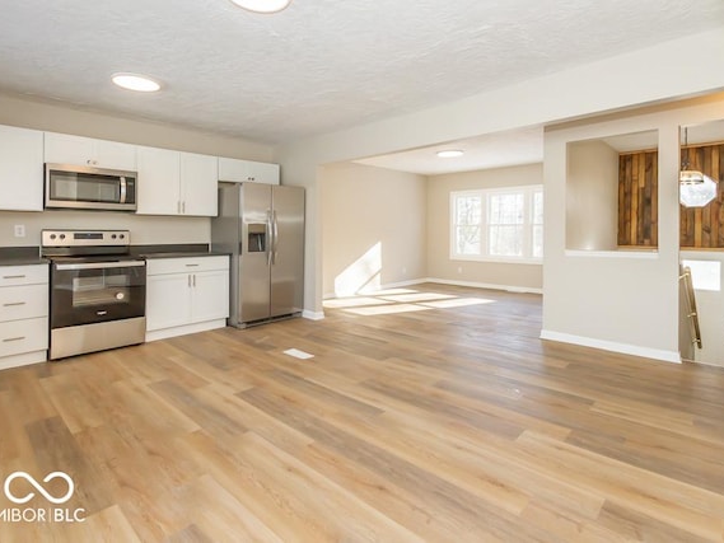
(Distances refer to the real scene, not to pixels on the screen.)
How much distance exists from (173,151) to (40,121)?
1202 mm

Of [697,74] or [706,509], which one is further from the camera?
[697,74]

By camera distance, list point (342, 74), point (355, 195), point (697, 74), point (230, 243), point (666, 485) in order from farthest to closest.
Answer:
point (355, 195) → point (230, 243) → point (342, 74) → point (697, 74) → point (666, 485)

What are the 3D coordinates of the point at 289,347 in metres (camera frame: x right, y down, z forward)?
(-0.74, 0.78, 4.21)

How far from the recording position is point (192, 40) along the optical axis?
2.79 metres

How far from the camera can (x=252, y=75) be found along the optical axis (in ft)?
11.1

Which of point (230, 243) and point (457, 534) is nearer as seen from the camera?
point (457, 534)

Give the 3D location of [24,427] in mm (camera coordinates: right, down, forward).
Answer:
(-2001, 930, 2488)

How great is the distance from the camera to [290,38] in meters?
2.75

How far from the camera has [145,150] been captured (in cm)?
452

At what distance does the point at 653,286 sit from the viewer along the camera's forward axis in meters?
3.67

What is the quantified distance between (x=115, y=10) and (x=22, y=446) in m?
2.52

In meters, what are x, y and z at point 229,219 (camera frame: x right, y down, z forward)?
(-1.65, -0.65, 5.14)

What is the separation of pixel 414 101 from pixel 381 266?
489 cm

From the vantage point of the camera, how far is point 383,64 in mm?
3115

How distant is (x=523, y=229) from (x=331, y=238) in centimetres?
388

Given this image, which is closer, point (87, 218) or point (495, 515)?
point (495, 515)

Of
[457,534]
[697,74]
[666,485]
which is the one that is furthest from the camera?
[697,74]

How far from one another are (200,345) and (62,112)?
2.78 metres

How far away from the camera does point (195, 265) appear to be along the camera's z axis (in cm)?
480

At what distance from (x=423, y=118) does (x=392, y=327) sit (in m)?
2.47

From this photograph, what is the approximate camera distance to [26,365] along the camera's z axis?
369 centimetres

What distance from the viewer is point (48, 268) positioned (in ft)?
12.3
